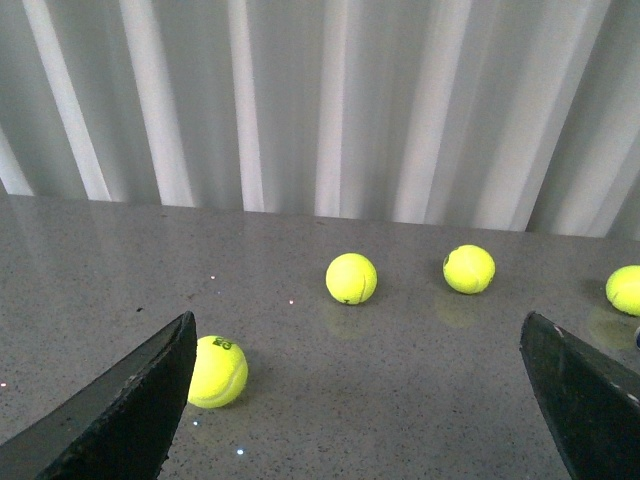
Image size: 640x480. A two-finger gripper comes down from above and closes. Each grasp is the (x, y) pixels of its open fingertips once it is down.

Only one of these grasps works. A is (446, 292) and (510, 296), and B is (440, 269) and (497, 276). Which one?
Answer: B

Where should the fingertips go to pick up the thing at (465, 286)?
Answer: [[438, 269], [499, 274]]

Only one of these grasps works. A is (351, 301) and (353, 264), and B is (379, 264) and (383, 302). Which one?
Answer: A

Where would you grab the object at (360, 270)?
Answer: [[323, 285], [379, 277]]

